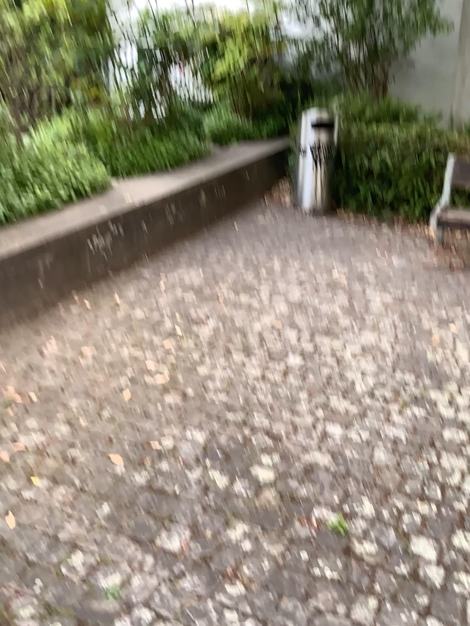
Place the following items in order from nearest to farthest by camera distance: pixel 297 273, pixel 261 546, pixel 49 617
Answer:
1. pixel 49 617
2. pixel 261 546
3. pixel 297 273

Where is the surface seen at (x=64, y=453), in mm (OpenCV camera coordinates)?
(-628, 517, 2368)

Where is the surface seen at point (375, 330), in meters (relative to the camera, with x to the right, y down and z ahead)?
(0.77, 0.10, 3.48)

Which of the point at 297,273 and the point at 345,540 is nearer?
the point at 345,540

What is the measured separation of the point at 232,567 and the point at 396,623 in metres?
0.48

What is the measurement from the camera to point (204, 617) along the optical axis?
5.60ft

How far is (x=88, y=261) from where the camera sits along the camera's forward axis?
13.2ft

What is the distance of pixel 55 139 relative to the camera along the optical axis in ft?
14.3

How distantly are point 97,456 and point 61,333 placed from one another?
111 cm

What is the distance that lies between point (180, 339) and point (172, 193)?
5.24 feet

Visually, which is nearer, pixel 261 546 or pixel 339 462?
pixel 261 546

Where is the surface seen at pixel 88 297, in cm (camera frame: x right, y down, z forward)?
(-86, -9, 376)

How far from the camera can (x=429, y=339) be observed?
3.40 m

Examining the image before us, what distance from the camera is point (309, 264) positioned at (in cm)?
444

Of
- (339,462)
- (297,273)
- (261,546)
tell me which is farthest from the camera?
(297,273)

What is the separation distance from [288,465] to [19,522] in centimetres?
93

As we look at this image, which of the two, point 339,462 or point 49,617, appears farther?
point 339,462

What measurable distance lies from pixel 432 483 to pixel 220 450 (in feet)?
2.57

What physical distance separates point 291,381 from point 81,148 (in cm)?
262

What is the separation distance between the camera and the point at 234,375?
9.72 feet

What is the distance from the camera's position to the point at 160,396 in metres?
2.77

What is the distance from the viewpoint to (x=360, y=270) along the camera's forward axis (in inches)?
172

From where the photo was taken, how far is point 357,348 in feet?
10.7
